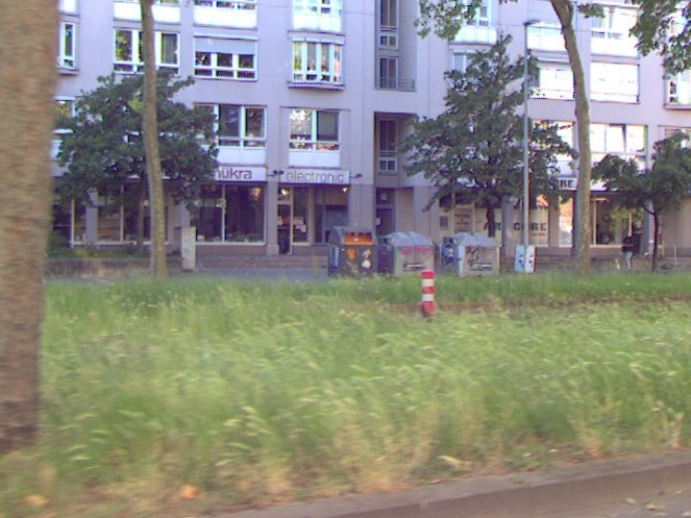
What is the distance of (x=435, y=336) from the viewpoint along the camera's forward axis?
25.7 ft

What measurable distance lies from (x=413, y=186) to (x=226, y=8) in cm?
1070

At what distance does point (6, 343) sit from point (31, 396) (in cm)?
108

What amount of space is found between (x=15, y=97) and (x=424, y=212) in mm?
39372

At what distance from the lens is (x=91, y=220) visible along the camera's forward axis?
39.4m

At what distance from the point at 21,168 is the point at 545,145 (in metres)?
34.4

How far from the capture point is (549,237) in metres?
49.3

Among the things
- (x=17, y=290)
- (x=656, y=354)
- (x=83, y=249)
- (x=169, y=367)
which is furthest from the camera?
(x=83, y=249)

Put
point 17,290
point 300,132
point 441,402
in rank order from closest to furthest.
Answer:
1. point 17,290
2. point 441,402
3. point 300,132

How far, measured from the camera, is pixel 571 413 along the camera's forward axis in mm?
6377

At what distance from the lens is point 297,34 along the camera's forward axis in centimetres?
4179

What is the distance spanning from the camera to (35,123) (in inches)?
218

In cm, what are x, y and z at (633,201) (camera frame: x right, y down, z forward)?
(1206, -232, 4354)

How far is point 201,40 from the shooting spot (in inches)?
1604

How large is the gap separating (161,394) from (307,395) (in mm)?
947

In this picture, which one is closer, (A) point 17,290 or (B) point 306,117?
(A) point 17,290

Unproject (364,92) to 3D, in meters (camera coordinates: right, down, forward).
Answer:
(0.79, -6.78, 43.30)

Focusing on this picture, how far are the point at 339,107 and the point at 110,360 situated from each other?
1427 inches

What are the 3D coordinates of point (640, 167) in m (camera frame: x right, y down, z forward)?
(12.24, -3.67, 43.12)

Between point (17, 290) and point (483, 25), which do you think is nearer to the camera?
point (17, 290)

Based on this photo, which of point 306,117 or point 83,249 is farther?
point 306,117

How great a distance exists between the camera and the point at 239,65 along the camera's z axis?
46.8 metres

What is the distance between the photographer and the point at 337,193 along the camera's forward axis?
46014 millimetres
